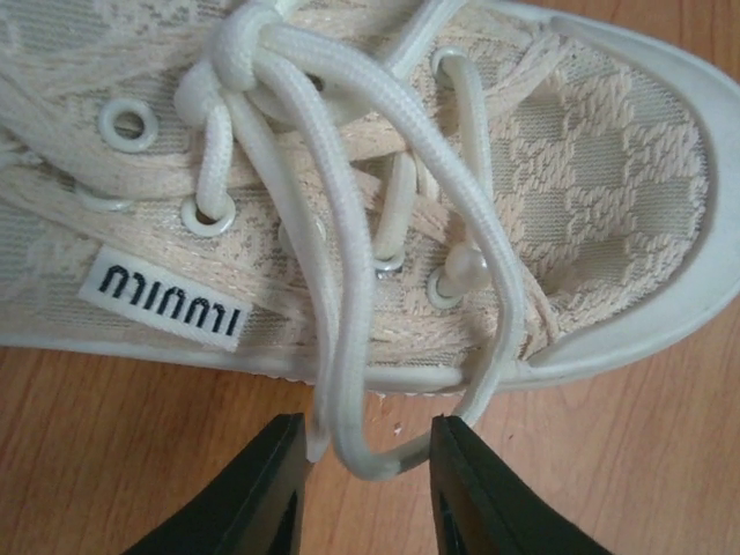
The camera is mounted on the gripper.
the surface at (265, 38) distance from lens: 72 millimeters
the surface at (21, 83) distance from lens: 69 millimeters
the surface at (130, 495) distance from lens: 124 millimeters
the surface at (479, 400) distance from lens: 95 millimeters
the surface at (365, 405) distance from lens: 138 millimeters
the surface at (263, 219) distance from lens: 84 millimeters
